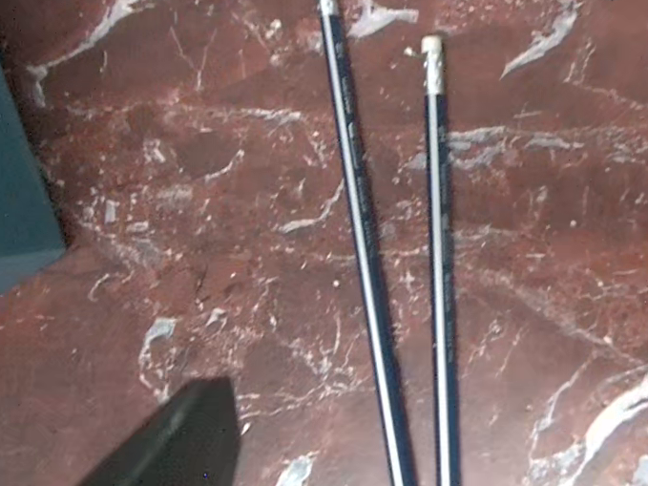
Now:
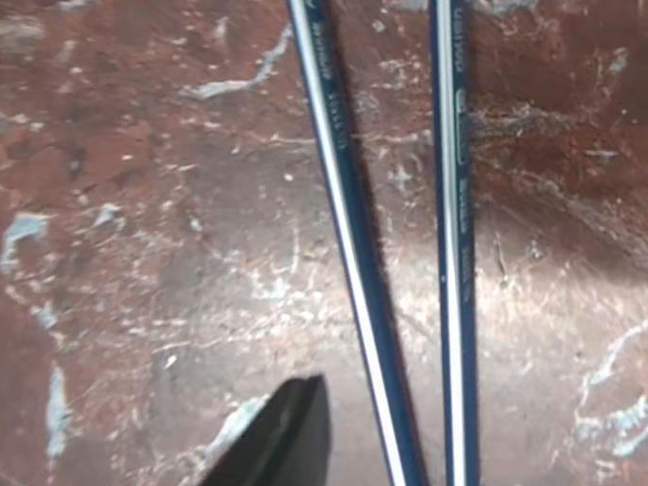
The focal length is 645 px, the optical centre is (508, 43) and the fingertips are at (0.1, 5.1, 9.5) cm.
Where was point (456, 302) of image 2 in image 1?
[443, 366]
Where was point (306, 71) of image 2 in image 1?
[352, 209]
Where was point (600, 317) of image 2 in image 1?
[542, 376]
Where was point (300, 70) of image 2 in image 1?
[347, 209]
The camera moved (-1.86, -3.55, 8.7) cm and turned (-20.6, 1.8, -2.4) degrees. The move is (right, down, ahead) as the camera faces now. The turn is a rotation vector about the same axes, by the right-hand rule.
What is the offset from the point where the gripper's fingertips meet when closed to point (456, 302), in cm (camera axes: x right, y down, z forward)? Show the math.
Match in image 1: (443, 366)
Lens distortion: small
Without the rotation = (443, 366) rotated by (20.6, -1.8, 2.4) degrees = (422, 108)
Parallax in y = 108 - 302 = -194 px
Pixels from centre = 108 - 43 = 65 px
Depth = (focal length * move down - pixels from centre * move ahead) / parallax = (645 * (-3.55) - 65 * 8.7) / (-194) = (-2289.75 - 565.5) / (-194) = -2855.25 / (-194) = 14.7 cm
Right of the camera: about -1.2 cm
Down from the camera: about 5.5 cm
Offset = (right, down, depth) - fingertips = (-1.2, 5.5, 14.7) - (0.1, 5.1, 9.5) = (-1.3, 0.4, 5.2) cm
Between the fingers? no
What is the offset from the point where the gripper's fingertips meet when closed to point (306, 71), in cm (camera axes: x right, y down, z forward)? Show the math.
Match in image 1: (352, 209)
Lens distortion: small, but non-square pixels can throw off triangulation
Depth by eye: about 13.1 cm
Right of the camera = (x - centre x) * depth / focal length = (306 - 508) * 13.1 / 645 = -4.1 cm
Down from the camera = (y - centre y) * depth / focal length = (71 - 43) * 13.1 / 645 = 0.6 cm
Offset = (right, down, depth) - fingertips = (-4.1, 0.6, 13.1) - (0.1, 5.1, 9.5) = (-4.2, -4.5, 3.6) cm
Between the fingers? no
